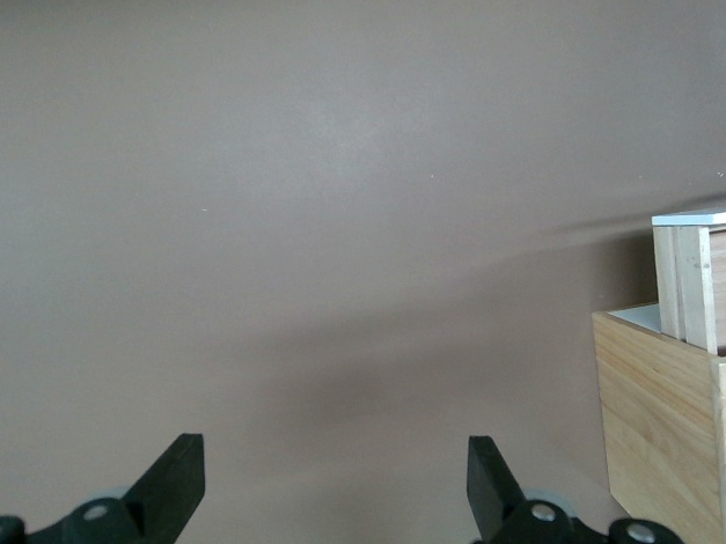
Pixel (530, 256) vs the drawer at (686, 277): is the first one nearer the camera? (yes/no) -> no
